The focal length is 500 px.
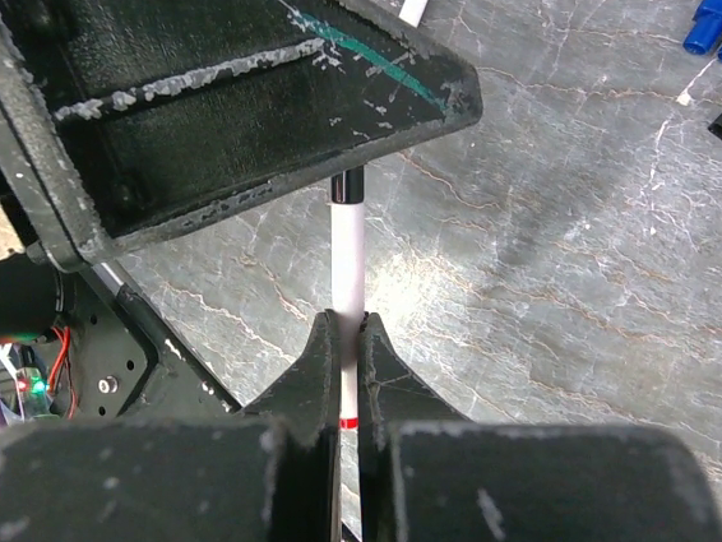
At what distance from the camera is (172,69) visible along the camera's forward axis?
0.088 metres

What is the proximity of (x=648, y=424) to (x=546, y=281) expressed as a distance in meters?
0.066

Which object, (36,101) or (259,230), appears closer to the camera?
(36,101)

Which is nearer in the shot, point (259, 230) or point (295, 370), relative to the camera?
point (295, 370)

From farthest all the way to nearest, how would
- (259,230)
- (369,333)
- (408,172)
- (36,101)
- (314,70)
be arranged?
(259,230)
(408,172)
(369,333)
(314,70)
(36,101)

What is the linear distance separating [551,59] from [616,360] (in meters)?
0.123

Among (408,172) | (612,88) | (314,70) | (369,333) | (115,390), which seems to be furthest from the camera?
(115,390)

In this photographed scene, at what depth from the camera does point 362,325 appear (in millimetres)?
132

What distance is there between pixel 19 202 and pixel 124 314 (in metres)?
0.241

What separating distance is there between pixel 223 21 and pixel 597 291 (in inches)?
6.60

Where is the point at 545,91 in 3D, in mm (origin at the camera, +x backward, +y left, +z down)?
(-201, -75, -73)

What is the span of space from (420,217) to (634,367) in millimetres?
105

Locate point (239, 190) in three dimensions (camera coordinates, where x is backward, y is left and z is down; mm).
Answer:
(-97, 24, -16)

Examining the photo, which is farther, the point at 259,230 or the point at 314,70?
the point at 259,230

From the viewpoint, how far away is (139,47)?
0.085 meters

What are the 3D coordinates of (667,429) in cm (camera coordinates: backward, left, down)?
(-18.7, -11.6, 6.0)

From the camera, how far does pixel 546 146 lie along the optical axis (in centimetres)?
20.2

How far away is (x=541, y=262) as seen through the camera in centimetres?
20.4

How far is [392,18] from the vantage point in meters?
0.096

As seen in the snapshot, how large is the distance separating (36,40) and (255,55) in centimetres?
3.5

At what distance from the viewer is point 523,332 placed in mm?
208

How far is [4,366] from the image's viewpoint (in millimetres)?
357

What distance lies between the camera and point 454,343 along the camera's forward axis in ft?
0.722
